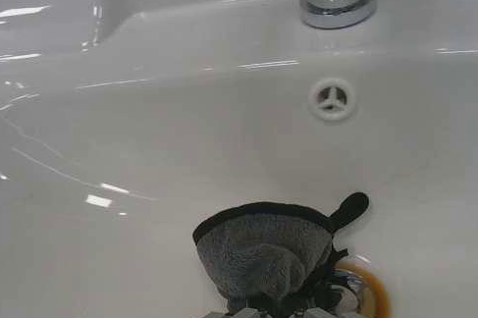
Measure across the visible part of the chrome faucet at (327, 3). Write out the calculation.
Real span: about 4.8 cm
Opposite edges: (300, 3), (376, 3)
Apparent span = 376 - 300 = 76 px
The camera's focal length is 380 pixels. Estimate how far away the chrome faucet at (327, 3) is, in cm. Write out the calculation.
Distance = focal length * real span / apparent span = 380 * 4.8 / 76 = 24.0 cm
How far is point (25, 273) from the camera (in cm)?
30.7
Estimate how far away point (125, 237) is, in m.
0.31
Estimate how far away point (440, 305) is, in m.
0.25
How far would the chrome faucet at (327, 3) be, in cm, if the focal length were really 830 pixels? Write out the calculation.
Distance = focal length * real span / apparent span = 830 * 4.8 / 76 = 52.4 cm
